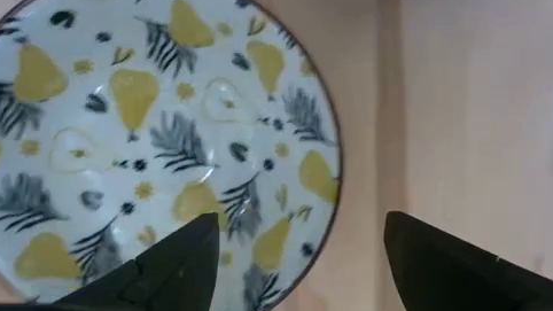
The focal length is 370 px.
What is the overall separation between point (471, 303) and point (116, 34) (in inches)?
5.30

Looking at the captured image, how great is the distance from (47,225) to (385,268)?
15.1 centimetres

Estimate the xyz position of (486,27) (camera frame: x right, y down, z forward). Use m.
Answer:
(0.097, -0.059, 0.173)

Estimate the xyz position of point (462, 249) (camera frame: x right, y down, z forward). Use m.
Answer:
(0.040, 0.020, 0.080)

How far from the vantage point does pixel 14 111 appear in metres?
0.125

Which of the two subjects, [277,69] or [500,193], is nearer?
[277,69]

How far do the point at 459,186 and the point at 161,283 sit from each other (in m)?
0.161

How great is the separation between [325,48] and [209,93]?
56 millimetres

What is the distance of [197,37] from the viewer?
5.44 inches

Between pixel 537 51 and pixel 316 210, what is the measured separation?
136mm

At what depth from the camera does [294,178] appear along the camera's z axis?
0.144 meters

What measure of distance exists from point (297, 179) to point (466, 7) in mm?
114

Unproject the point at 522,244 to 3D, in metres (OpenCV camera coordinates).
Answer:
(0.126, 0.046, 0.188)

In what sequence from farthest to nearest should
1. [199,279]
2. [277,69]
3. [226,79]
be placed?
[226,79] → [277,69] → [199,279]

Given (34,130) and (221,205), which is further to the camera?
(221,205)

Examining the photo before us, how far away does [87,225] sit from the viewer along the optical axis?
15.0cm

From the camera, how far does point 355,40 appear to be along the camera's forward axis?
169mm

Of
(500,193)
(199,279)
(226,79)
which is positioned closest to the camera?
(199,279)

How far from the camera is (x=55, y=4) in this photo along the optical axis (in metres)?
0.112

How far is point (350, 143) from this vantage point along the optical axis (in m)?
0.175

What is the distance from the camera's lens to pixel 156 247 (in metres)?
0.080

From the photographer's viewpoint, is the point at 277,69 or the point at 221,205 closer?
the point at 277,69

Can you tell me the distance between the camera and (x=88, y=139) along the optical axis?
15.3 cm
